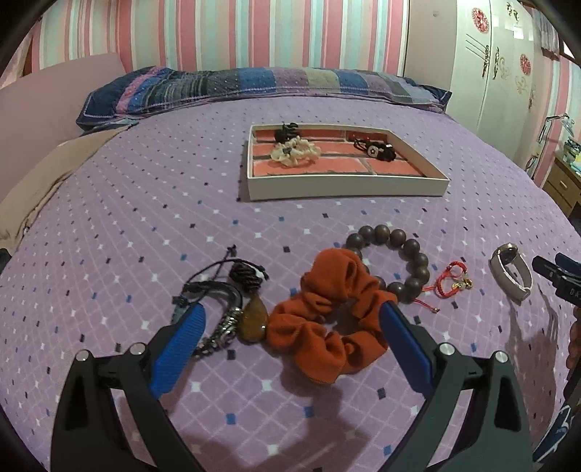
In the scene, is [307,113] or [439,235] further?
[307,113]

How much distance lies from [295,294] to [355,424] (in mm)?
120

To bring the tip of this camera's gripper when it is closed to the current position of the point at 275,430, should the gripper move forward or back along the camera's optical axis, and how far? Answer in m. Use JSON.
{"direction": "back", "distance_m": 0.023}

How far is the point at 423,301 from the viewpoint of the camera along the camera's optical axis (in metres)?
0.181

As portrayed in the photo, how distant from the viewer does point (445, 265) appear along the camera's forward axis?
0.212 m

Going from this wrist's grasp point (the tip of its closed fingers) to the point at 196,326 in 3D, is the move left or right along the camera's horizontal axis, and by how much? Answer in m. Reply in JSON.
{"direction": "left", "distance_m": 0.047}

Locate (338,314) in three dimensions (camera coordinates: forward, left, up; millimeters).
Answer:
(174, -39, -63)

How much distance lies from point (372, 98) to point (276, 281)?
46.42 inches

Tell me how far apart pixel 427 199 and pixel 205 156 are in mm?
414

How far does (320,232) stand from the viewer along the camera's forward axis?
0.812ft

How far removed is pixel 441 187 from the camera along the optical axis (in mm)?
309

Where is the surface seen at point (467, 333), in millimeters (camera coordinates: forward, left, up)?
(150, -170, -91)

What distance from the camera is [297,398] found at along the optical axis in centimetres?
12.5

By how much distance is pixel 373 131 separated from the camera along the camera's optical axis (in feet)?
1.533

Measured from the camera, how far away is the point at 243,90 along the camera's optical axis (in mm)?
855

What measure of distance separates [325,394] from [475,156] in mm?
817

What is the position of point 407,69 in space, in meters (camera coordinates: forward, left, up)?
(1.271, -0.967, 1.406)

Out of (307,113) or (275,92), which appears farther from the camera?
(275,92)

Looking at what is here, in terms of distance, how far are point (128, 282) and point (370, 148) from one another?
1.498 feet

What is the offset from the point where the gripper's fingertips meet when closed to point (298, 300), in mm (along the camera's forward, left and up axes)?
(29, -6, -10)

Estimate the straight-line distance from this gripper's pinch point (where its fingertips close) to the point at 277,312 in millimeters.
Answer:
34

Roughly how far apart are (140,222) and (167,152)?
0.265 m

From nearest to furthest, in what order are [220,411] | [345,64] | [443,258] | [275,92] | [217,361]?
[220,411] → [217,361] → [443,258] → [275,92] → [345,64]

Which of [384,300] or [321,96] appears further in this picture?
[321,96]

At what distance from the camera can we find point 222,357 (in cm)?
14.5

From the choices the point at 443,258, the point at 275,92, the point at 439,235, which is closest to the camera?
the point at 443,258

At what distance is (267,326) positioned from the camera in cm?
15.1
